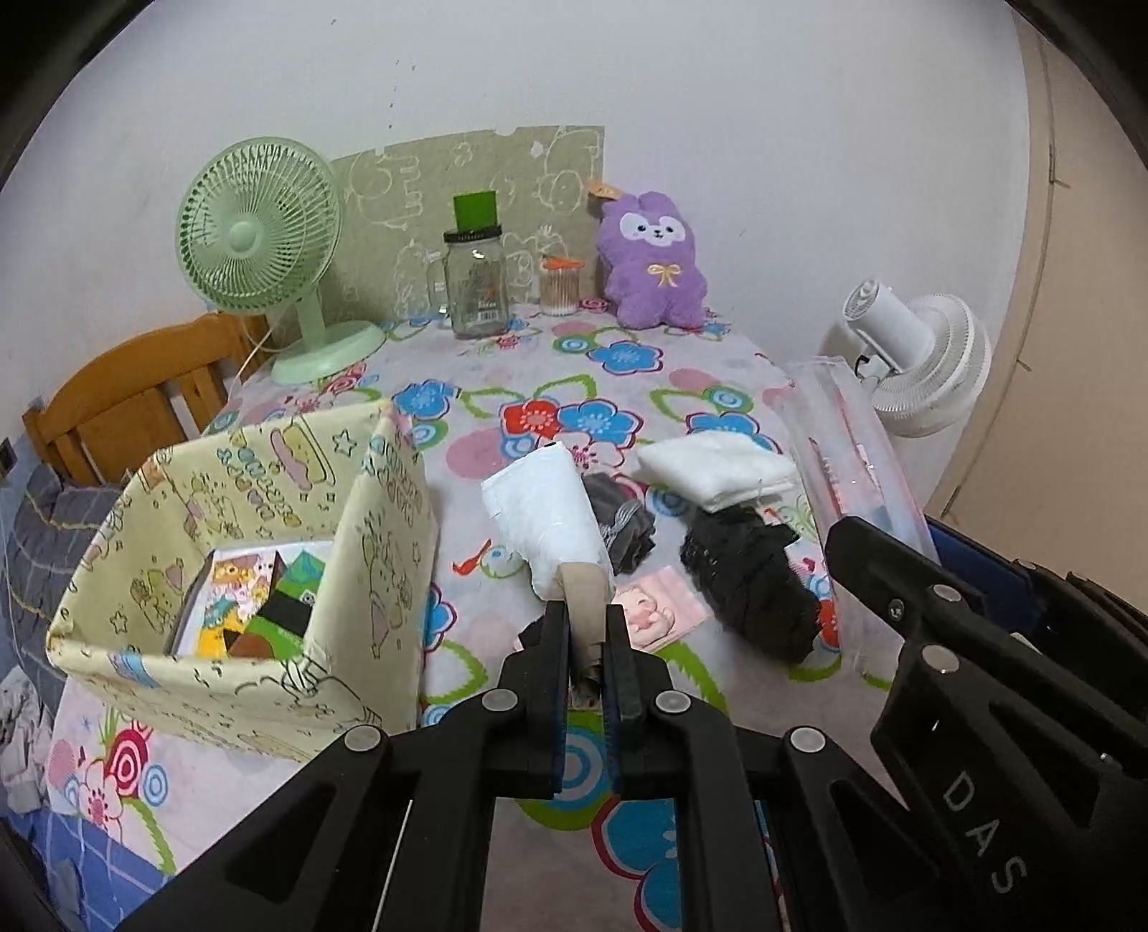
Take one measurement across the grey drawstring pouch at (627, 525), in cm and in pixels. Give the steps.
True size ≈ 5.7 cm
Opposite edges: (610, 474), (640, 565)
Size in pixels = √((640 - 610)² + (565 - 474)²) = 96 px
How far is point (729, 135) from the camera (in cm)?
47.4
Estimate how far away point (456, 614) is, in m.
0.23
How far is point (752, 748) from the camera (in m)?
0.07
